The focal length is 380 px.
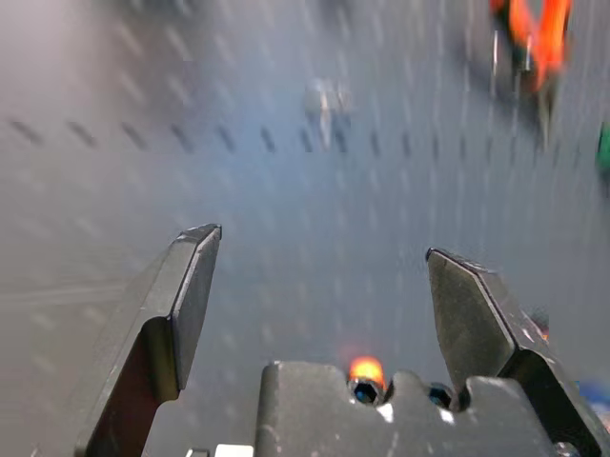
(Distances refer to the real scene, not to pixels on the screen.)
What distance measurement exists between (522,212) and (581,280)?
0.091 metres

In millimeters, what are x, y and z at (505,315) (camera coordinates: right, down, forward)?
(47, 19, 85)

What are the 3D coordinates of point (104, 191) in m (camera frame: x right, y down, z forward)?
(-0.108, -0.022, 0.204)

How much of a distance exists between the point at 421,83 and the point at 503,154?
0.281 feet

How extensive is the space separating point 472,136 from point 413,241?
0.087 metres

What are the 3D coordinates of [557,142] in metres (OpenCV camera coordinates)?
(0.200, -0.071, 0.286)

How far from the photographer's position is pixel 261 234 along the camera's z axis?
230 millimetres

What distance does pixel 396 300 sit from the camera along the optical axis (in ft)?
0.853

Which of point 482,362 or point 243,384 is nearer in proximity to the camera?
point 482,362

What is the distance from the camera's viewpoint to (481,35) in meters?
0.257

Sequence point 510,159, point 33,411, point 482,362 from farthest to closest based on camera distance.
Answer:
point 510,159 → point 33,411 → point 482,362

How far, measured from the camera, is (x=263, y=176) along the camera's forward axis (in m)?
0.227

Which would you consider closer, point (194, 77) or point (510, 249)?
point (194, 77)

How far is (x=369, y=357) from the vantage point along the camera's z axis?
25.8cm

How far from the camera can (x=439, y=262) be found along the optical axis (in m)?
0.113

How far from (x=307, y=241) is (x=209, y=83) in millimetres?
110

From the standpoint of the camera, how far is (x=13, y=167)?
0.633 feet

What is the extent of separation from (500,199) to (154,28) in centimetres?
25.7

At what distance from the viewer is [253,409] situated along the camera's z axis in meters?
0.238

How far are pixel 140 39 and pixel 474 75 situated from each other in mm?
217

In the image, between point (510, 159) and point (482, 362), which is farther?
point (510, 159)

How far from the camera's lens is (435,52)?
0.248m

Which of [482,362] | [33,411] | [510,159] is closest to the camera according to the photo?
[482,362]
